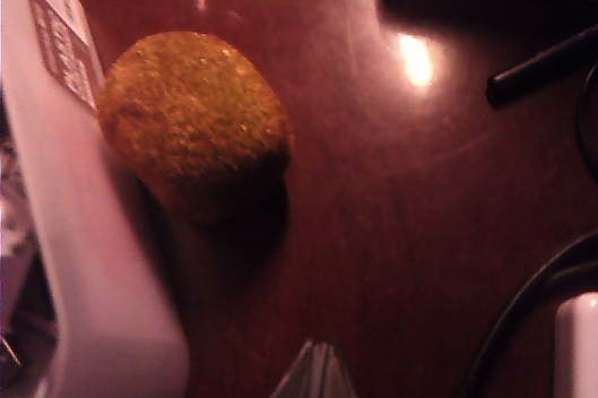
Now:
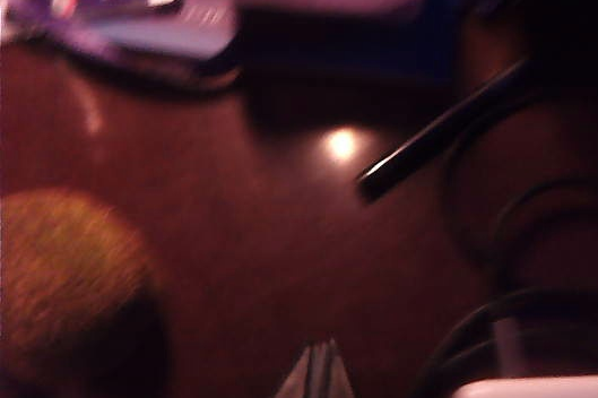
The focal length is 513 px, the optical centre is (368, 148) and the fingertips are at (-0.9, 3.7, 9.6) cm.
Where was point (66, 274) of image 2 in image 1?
[218, 113]
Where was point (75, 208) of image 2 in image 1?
[227, 52]
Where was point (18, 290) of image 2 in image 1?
[174, 117]
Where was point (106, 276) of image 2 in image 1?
[254, 123]
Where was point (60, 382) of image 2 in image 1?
[193, 217]
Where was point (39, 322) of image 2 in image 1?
[191, 152]
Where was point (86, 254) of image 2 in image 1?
[237, 98]
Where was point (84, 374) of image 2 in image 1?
[220, 211]
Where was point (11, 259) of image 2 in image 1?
[168, 88]
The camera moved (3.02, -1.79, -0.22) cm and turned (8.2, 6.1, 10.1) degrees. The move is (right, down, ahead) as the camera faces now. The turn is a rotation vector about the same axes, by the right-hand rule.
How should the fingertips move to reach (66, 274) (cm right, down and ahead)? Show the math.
In image 1: (218, 113)
Lens distortion: small
Without the rotation = (218, 113) rotated by (-8.2, -6.1, -10.1) degrees = (159, 219)
Disparity in x = 159 - 66 = 93 px
Pixels from centre = 159 - 368 = -209 px
Depth = (focal length * move right - pixels from centre * move ahead) / disparity = (513 * 3.02 - (-209) * (-0.22)) / 93 = (1549.26 - 45.98) / 93 = 1503.28 / 93 = 16.2 cm
Right of the camera = (x - centre x) * depth / focal length = (66 - 368) * 16.2 / 513 = -9.5 cm
Down from the camera = (y - centre y) * depth / focal length = (274 - 148) * 16.2 / 513 = 4.0 cm
Offset = (right, down, depth) - fingertips = (-9.5, 4.0, 16.2) - (-0.9, 3.7, 9.6) = (-8.6, 0.3, 6.6) cm
Between the fingers? no
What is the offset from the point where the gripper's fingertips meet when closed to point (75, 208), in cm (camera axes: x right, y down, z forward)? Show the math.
In image 1: (227, 52)
Lens distortion: small
Without the rotation = (227, 52) rotated by (-8.2, -6.1, -10.1) degrees = (160, 156)
Disparity in x = 160 - 75 = 85 px
Pixels from centre = 160 - 368 = -208 px
Depth = (focal length * move right - pixels from centre * move ahead) / disparity = (513 * 3.02 - (-208) * (-0.22)) / 85 = (1549.26 - 45.76) / 85 = 1503.5 / 85 = 17.7 cm
Right of the camera = (x - centre x) * depth / focal length = (75 - 368) * 17.7 / 513 = -10.1 cm
Down from the camera = (y - centre y) * depth / focal length = (208 - 148) * 17.7 / 513 = 2.1 cm
Offset = (right, down, depth) - fingertips = (-10.1, 2.1, 17.7) - (-0.9, 3.7, 9.6) = (-9.2, -1.6, 8.1) cm
Between the fingers? no
